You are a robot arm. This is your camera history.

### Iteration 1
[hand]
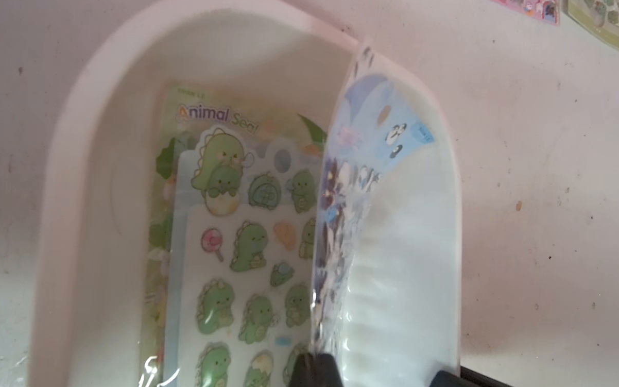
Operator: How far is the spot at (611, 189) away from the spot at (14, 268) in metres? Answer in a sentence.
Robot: A string stretched from the spot at (611, 189) to the spot at (14, 268) would measure 0.436m.
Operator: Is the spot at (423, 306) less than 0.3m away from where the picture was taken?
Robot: yes
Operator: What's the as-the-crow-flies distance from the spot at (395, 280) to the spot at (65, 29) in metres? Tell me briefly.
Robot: Straight-line distance, the spot at (395, 280) to the spot at (65, 29): 0.191m.

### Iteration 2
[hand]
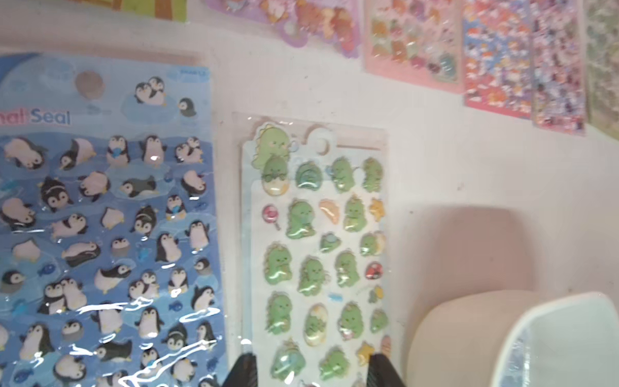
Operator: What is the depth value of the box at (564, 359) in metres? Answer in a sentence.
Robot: The depth of the box at (564, 359) is 0.259m.
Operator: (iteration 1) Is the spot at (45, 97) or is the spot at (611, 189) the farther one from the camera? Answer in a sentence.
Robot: For the spot at (45, 97) versus the spot at (611, 189), the deeper object is the spot at (611, 189).
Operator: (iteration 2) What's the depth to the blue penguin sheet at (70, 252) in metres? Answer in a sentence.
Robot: The range from the camera to the blue penguin sheet at (70, 252) is 0.137m.
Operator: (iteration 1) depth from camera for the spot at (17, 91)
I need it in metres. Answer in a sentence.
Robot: Seen from the camera, the spot at (17, 91) lies at a depth of 0.141m.
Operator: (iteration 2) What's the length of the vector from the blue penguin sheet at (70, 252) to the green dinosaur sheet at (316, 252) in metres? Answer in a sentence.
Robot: The estimated distance from the green dinosaur sheet at (316, 252) to the blue penguin sheet at (70, 252) is 0.114m.
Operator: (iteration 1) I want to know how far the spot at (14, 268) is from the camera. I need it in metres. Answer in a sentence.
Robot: The spot at (14, 268) appears at a camera distance of 0.141m.
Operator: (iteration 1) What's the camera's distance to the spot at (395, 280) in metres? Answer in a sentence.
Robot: From where the picture was taken, the spot at (395, 280) is about 0.185m away.
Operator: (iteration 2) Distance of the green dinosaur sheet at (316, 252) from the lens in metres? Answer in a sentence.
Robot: The picture puts the green dinosaur sheet at (316, 252) at a depth of 0.195m.
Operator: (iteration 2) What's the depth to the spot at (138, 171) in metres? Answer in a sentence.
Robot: The estimated depth of the spot at (138, 171) from the camera is 0.149m.
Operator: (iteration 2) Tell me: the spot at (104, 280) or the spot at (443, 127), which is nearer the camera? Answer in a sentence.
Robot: Checking the spot at (104, 280) against the spot at (443, 127), the one with less depth is the spot at (104, 280).
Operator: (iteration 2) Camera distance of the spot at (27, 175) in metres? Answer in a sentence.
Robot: The distance from the camera to the spot at (27, 175) is 0.130m.
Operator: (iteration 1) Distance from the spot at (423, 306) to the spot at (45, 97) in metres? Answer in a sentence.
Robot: The actual distance between the spot at (45, 97) and the spot at (423, 306) is close to 0.195m.
